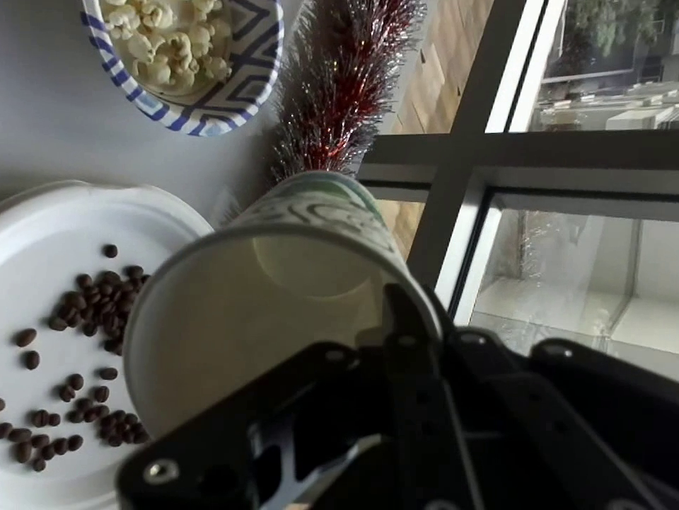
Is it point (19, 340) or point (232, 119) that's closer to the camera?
Point (19, 340) is in front.
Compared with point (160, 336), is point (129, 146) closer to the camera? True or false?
False
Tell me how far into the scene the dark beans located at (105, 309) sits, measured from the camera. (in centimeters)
Somewhere near 31.5 centimeters.
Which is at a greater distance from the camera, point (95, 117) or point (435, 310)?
Point (95, 117) is more distant.
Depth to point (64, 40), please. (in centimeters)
28.5 centimeters, roughly.
